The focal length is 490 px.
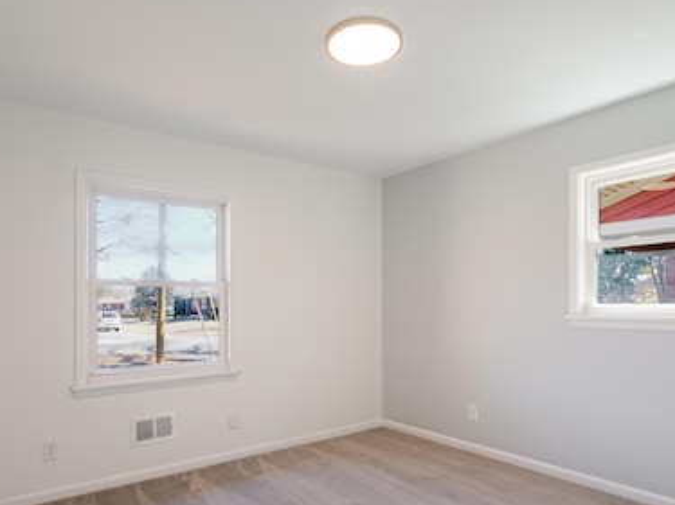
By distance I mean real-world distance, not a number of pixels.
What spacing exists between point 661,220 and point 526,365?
134 centimetres

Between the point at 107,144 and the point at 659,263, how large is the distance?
376 centimetres

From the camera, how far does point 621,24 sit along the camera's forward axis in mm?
2334

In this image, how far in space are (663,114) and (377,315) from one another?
288 centimetres

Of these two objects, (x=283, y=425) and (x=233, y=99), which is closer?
(x=233, y=99)

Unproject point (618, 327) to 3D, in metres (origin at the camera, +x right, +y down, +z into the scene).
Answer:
(1.83, 0.50, 3.14)

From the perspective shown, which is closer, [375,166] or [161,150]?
[161,150]

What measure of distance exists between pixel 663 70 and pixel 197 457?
3.96 metres

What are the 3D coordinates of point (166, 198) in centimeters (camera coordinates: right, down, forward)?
(-129, -39, 377)

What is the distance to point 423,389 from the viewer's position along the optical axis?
4426mm

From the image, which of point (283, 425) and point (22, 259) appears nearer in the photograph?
point (22, 259)

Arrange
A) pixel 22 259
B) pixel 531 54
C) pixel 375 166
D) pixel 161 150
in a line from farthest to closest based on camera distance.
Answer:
pixel 375 166 > pixel 161 150 > pixel 22 259 > pixel 531 54

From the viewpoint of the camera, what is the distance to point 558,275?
3471 millimetres

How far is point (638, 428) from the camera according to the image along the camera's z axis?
2.97m

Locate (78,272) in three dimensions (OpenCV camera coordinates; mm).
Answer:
(-1726, 146, 3301)

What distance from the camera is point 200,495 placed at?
3.11 metres

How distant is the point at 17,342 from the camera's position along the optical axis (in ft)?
10.00

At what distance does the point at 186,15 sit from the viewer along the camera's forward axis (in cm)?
230

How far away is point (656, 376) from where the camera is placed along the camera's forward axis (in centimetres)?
293

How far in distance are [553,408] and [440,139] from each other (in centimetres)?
219

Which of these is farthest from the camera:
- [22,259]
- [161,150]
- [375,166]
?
[375,166]

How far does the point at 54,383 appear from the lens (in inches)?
124

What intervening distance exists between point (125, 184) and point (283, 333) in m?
1.72
